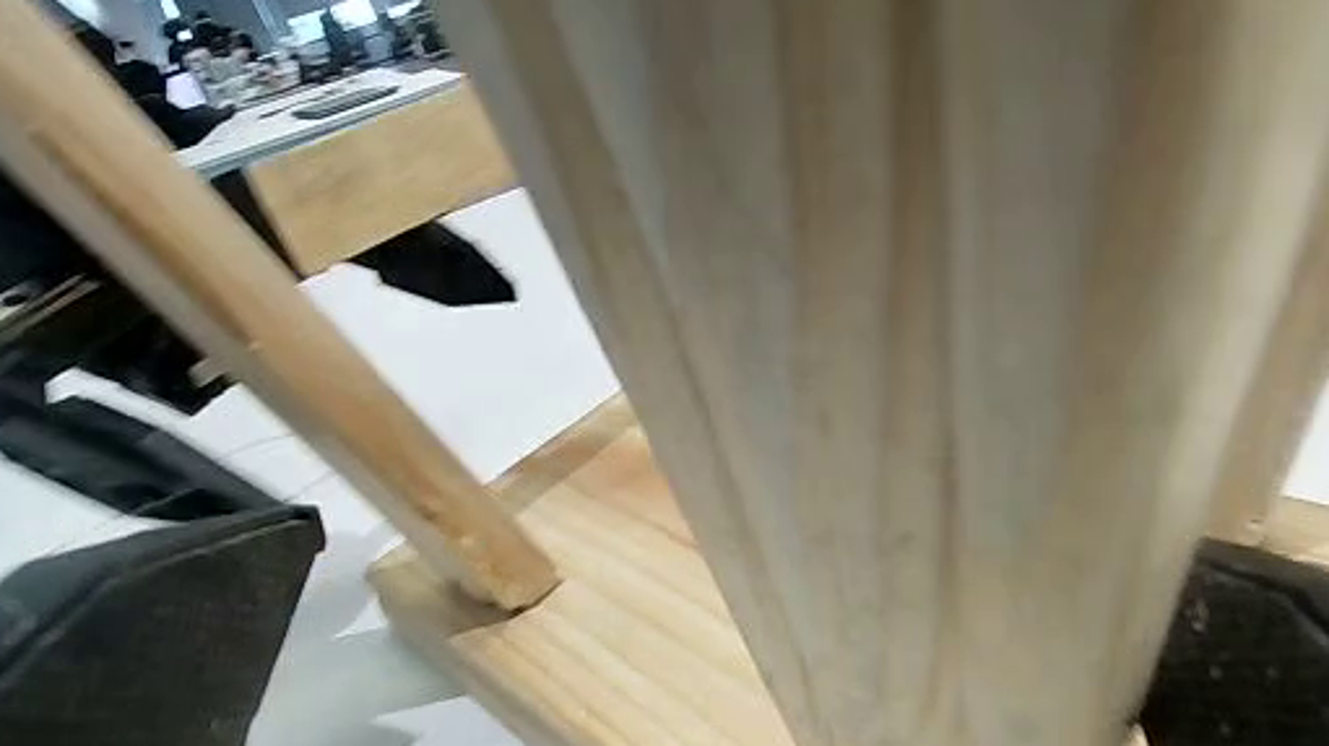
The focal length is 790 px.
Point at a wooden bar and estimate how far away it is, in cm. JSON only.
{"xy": [14, 79], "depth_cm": 13.7}
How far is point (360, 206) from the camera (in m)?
0.208
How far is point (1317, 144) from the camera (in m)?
0.043
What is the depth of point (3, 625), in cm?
6.4
